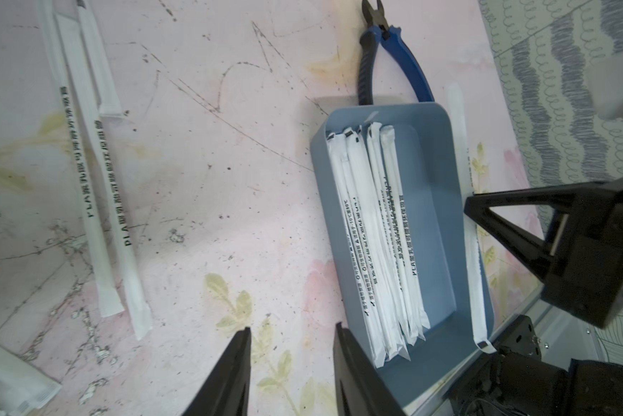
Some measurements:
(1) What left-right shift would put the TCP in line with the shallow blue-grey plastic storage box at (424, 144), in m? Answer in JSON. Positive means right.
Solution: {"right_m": 0.173}
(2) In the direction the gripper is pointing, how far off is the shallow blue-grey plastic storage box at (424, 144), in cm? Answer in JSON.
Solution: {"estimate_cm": 25.5}
